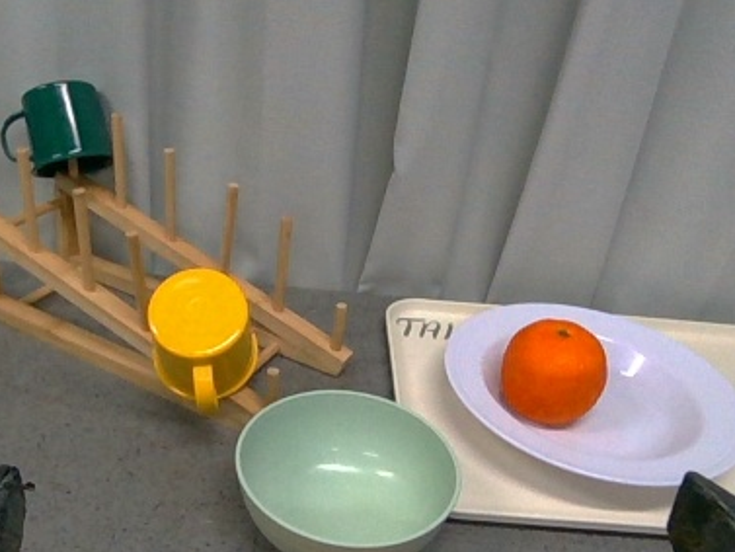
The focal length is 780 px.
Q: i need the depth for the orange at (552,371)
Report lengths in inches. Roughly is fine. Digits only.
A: 22
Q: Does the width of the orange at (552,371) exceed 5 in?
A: No
